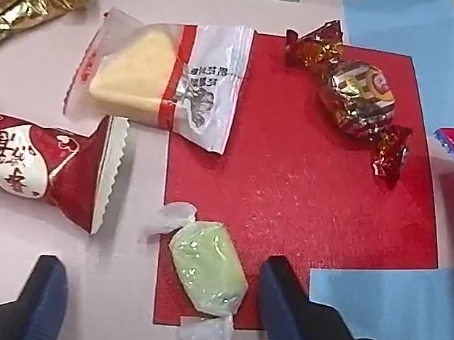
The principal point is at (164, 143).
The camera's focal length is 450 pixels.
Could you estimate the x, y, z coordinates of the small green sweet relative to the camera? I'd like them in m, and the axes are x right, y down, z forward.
0.012, 0.029, 0.122

